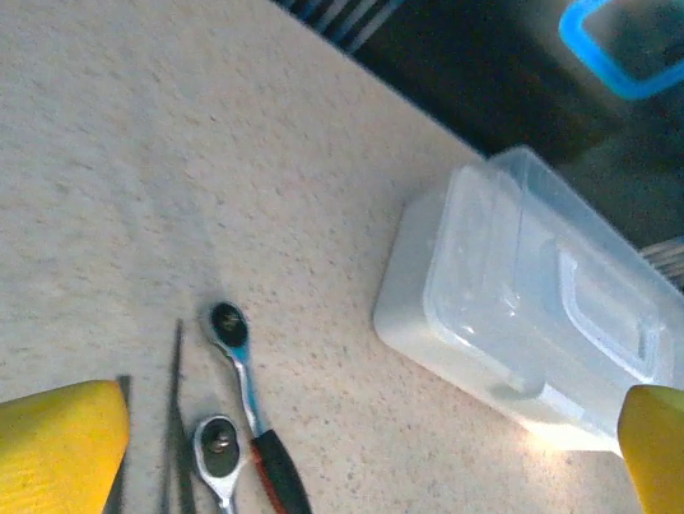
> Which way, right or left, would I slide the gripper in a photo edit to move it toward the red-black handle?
left
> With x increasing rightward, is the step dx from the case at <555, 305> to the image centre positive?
no
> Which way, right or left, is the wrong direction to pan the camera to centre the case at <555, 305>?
left
